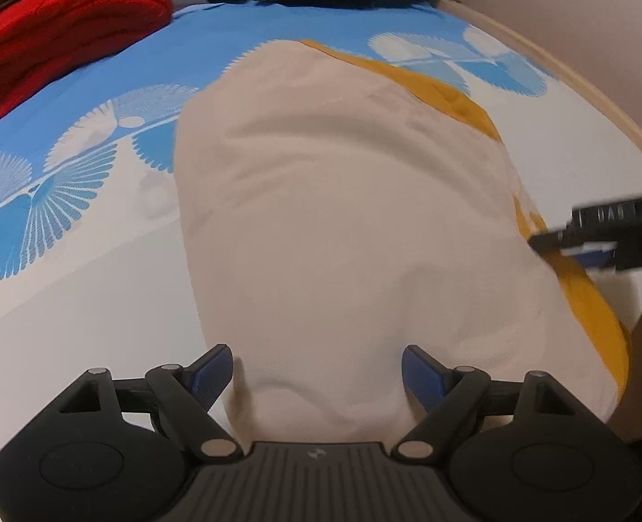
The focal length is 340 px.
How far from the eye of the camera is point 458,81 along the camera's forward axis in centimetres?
47.9

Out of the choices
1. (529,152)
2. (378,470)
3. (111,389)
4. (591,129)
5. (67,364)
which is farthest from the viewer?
(591,129)

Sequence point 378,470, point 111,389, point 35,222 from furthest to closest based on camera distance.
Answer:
point 35,222
point 111,389
point 378,470

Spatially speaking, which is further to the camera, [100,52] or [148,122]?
[100,52]

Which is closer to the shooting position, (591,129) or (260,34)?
(591,129)

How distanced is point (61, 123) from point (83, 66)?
282 millimetres

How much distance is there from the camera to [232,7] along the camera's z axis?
72.7 centimetres

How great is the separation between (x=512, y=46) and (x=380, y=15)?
1.235 feet

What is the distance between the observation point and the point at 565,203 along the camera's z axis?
1.068 ft

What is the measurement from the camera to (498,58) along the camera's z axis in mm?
586

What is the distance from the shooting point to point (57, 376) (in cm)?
19.2

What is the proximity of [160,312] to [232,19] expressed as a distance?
2.504 ft

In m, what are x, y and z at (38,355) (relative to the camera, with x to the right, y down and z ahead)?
(-0.235, 0.077, 0.197)

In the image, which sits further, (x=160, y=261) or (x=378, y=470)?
(x=160, y=261)

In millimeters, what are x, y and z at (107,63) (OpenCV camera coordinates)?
(-470, -440, 532)

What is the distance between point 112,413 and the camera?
0.213ft

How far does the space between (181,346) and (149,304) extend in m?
0.045

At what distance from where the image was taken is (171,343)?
0.703 feet

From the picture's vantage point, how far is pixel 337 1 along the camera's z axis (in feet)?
2.367

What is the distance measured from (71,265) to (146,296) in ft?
0.325

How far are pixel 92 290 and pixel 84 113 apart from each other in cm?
39.1

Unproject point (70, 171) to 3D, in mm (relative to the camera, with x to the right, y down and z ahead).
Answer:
(-328, -120, 338)

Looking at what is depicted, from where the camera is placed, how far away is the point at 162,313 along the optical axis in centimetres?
22.6
